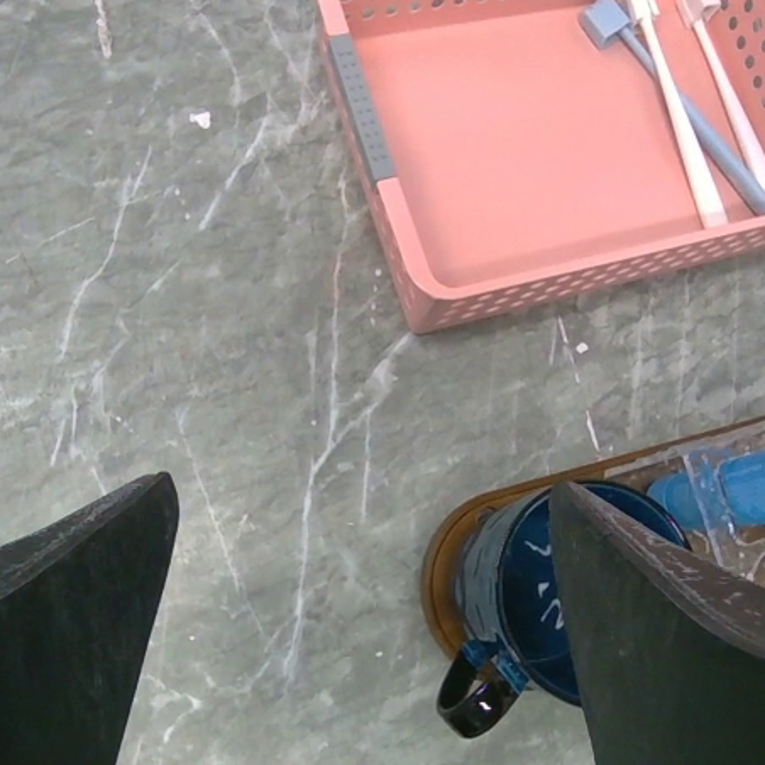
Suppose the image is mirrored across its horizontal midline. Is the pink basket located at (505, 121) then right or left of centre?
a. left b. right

b.

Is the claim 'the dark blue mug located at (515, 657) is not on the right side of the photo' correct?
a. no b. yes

a.

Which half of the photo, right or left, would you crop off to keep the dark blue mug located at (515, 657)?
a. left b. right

a.

